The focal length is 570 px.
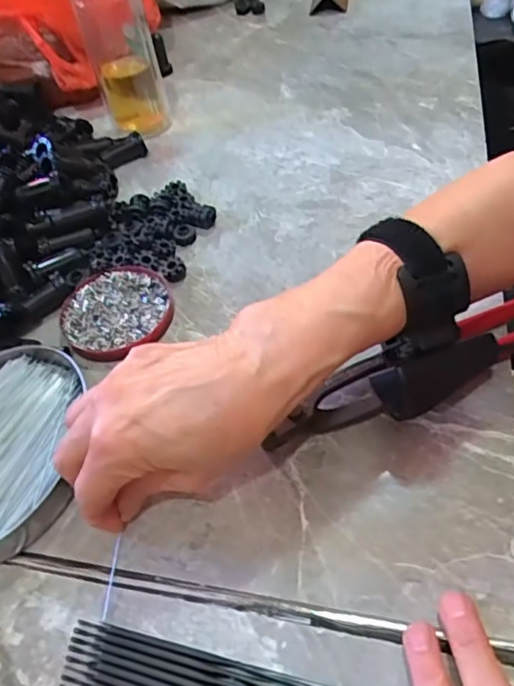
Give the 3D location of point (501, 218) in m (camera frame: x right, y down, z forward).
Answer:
(0.127, -0.065, 0.288)

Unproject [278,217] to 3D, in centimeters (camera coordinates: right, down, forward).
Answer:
(1.8, -10.8, 47.7)

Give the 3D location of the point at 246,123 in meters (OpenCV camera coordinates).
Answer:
(-0.011, -0.228, 0.572)

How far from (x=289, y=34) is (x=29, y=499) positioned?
63.5 centimetres

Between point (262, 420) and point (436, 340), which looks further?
point (436, 340)

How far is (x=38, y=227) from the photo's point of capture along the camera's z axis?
1.511 ft

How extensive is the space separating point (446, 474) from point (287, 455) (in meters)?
0.090

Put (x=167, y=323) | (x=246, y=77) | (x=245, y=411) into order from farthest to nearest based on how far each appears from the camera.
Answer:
(x=246, y=77)
(x=167, y=323)
(x=245, y=411)

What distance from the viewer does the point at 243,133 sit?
1.841 feet

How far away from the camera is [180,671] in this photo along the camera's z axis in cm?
28.3

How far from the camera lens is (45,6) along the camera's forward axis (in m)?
0.565

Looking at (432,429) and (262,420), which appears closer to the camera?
(262,420)

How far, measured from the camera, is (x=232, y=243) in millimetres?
464

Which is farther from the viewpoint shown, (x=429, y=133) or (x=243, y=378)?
(x=429, y=133)

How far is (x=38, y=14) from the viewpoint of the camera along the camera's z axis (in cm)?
57.4

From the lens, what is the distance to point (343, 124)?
555 millimetres

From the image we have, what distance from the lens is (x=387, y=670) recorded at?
0.893ft

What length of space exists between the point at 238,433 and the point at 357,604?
10.5 cm

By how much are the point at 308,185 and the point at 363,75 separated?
200mm

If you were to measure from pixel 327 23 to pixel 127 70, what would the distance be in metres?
0.306

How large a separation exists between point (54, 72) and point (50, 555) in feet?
1.624

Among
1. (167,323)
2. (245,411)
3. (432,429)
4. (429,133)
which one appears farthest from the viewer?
(429,133)

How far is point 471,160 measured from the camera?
495 millimetres
